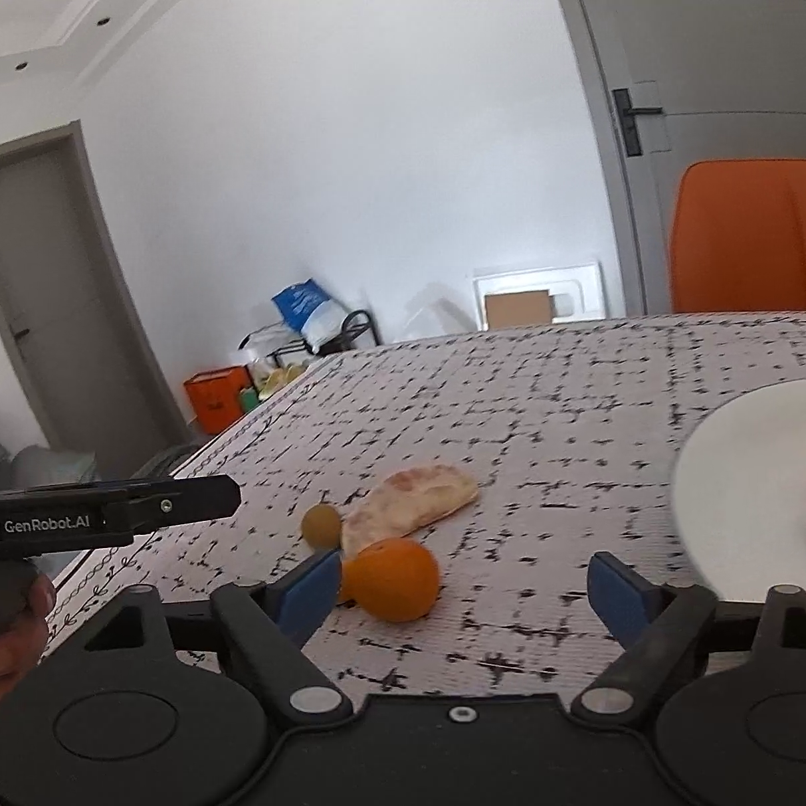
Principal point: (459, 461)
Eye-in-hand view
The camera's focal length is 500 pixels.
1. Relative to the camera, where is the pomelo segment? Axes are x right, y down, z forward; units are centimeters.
(-3.0, 3.9, 28.3)
